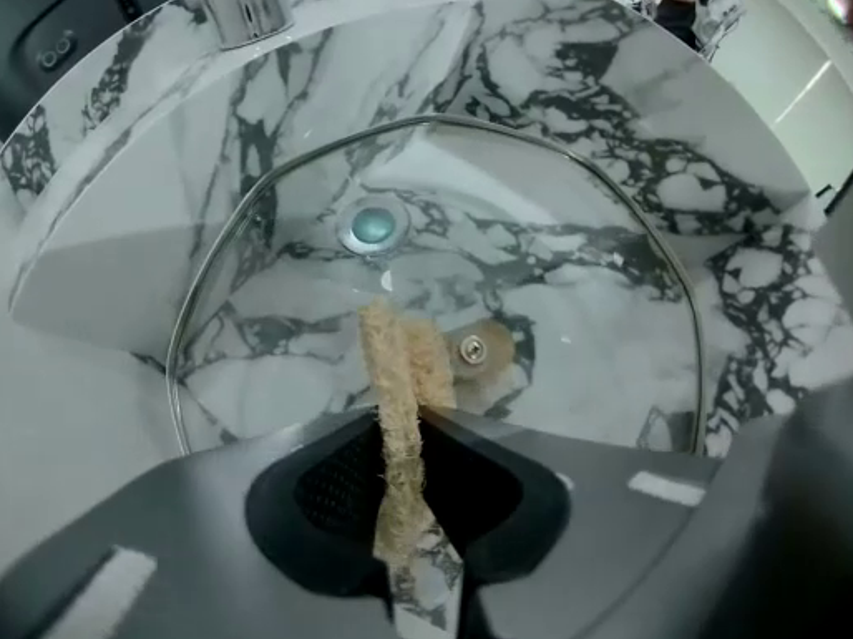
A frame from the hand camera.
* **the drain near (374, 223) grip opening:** 6 cm
